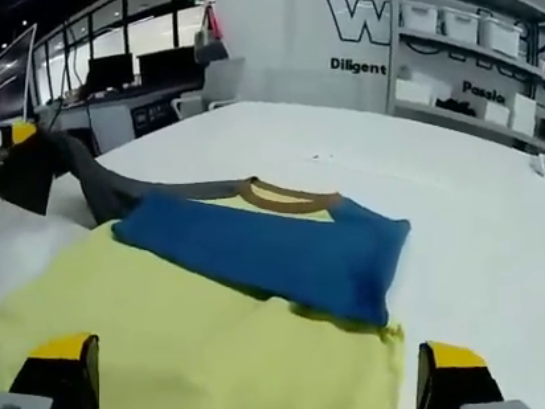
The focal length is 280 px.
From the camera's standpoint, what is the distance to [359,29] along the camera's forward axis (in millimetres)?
2158

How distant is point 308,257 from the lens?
0.26 metres

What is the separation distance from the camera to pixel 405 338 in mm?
181

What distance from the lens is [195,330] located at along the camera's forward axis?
188mm

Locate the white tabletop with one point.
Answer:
(502, 242)

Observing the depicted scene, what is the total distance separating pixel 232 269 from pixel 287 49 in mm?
2584

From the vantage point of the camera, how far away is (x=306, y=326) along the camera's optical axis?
195 millimetres

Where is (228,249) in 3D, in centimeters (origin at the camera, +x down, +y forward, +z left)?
(4.4, 26.9, 4.3)

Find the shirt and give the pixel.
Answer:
[210,348]

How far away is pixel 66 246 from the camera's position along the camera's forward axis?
27.0 cm

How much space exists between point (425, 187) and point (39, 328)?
1.778 ft

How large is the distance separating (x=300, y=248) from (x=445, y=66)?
270.1cm

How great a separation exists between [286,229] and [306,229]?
0.071 ft

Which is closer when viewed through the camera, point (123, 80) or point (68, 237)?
point (68, 237)

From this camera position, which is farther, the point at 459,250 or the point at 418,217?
the point at 418,217

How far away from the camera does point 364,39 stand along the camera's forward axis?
7.163 ft

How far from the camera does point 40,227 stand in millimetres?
305

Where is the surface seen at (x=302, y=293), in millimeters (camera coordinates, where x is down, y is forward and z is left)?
(71, 215, -25)

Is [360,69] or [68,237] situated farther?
[360,69]
